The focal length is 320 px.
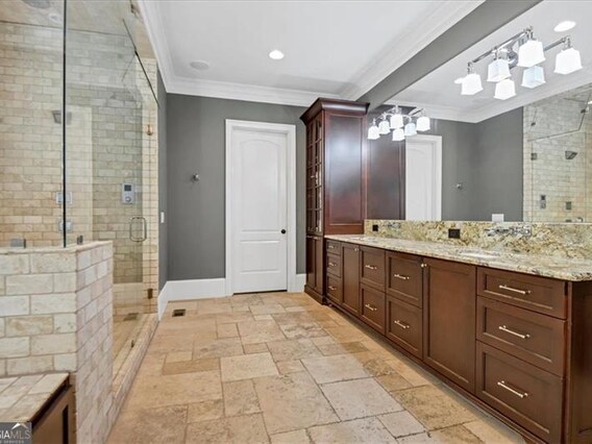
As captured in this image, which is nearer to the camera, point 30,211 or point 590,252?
point 590,252

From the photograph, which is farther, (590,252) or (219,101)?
(219,101)

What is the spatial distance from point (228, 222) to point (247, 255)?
1.83 ft

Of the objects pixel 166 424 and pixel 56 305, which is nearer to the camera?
pixel 56 305

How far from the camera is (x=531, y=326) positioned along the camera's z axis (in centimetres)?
151

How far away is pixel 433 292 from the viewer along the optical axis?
216cm

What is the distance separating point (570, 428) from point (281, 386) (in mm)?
1493

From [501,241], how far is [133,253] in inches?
129

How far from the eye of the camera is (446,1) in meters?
2.52

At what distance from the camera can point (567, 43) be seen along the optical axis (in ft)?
6.28

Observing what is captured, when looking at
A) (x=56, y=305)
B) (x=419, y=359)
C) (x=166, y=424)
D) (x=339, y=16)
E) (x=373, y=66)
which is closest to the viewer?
(x=56, y=305)

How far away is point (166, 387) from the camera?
2111 mm

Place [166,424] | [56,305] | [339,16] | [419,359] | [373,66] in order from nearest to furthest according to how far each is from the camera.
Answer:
1. [56,305]
2. [166,424]
3. [419,359]
4. [339,16]
5. [373,66]

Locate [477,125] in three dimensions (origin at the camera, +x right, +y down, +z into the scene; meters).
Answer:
(1.47, -0.78, 2.56)

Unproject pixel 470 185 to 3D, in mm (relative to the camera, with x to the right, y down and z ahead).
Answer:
(1451, -308, 2637)

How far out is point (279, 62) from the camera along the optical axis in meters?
3.67

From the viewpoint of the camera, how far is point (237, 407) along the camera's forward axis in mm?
1885

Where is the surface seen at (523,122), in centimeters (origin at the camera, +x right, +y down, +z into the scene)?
(158, -69, 219)

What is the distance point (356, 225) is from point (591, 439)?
9.73 ft

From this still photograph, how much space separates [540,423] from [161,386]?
2.13 m

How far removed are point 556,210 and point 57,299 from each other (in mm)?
2685

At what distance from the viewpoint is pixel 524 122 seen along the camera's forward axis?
219 centimetres

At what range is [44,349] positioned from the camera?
4.16 feet
